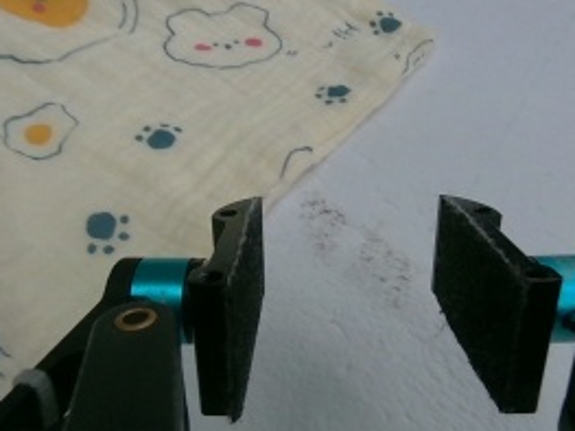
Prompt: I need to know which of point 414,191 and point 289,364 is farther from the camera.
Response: point 414,191

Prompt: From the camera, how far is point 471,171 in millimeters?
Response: 198mm

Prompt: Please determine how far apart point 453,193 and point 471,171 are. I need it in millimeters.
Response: 16mm

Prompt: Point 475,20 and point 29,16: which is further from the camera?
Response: point 475,20

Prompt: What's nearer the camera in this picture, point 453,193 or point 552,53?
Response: point 453,193

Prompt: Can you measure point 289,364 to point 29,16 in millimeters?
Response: 205mm

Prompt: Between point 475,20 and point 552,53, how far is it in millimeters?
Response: 45mm

